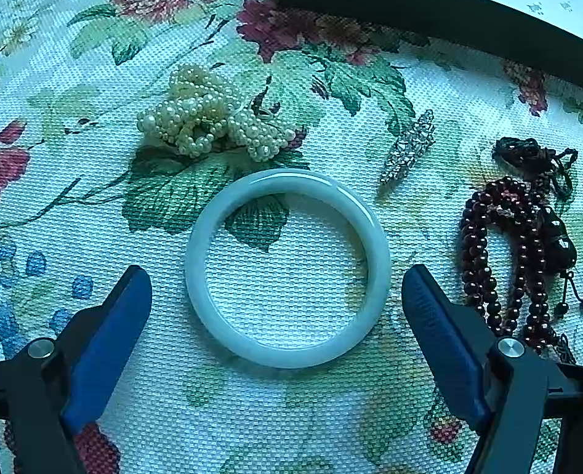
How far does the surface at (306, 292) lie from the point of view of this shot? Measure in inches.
Roughly 5.2 inches from the viewpoint.
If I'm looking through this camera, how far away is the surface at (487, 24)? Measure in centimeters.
Looks like 16.3 centimeters.
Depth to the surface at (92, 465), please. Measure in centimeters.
That's 10.3 centimeters.
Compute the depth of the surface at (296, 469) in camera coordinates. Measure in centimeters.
It's about 11.2 centimeters away.
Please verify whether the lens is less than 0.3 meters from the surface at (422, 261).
yes
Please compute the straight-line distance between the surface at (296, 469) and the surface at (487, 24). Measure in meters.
Approximately 0.225 meters.
